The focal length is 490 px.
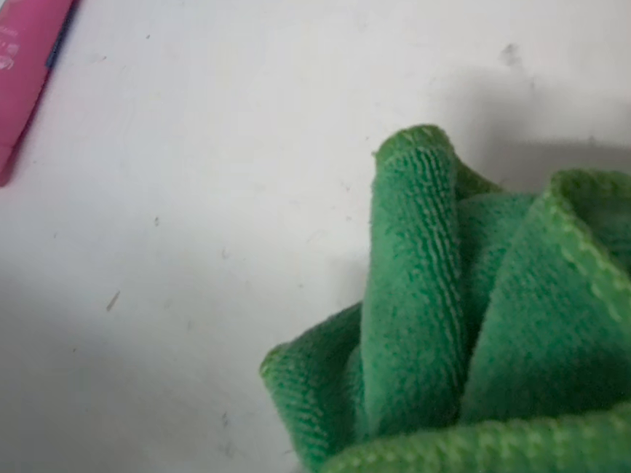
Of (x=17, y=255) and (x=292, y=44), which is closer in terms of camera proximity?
(x=292, y=44)

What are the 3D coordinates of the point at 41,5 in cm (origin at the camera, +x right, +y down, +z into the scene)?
(-10.9, -9.1, 22.7)

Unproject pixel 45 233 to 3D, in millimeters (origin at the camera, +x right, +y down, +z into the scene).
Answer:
(-97, -3, 217)

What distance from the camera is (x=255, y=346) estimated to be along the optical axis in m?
0.144

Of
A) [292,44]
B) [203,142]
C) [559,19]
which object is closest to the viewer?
[559,19]

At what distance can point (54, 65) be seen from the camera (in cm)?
22.6

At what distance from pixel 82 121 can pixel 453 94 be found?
0.154 meters

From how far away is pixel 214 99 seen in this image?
161mm

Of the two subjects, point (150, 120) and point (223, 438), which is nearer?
point (223, 438)

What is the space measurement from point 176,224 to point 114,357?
0.153ft

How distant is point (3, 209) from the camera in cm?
24.0

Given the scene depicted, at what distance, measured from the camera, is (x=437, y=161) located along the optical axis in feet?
0.242

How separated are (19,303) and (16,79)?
0.277 feet

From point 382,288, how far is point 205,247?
0.308ft

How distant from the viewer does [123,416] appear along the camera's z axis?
179mm

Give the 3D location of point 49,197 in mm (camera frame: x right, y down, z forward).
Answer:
(-97, -16, 218)

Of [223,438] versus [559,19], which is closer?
[559,19]

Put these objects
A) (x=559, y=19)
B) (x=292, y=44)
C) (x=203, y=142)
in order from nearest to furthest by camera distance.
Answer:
(x=559, y=19)
(x=292, y=44)
(x=203, y=142)

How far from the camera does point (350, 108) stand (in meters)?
0.126

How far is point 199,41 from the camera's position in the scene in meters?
0.168

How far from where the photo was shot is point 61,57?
0.224 metres

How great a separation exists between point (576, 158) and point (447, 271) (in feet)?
0.142

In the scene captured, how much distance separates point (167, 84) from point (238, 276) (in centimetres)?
7.0
